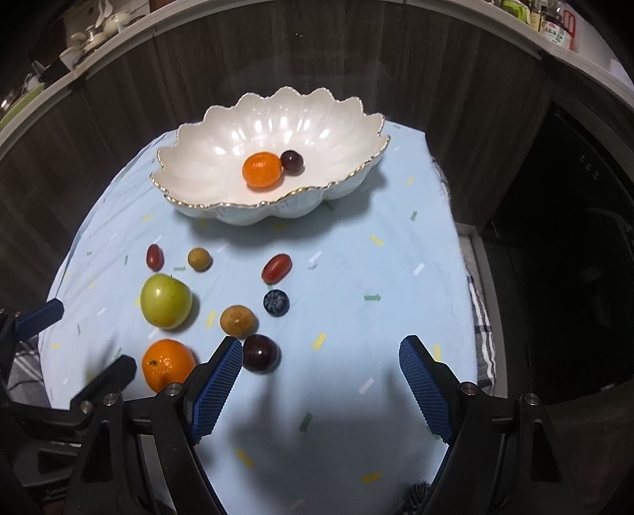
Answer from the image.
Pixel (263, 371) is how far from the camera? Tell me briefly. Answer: 17.5 centimeters, roughly.
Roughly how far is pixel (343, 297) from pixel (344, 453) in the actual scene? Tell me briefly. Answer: About 12.7 centimeters apart.
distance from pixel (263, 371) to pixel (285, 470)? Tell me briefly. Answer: The distance is about 8.1 centimeters.
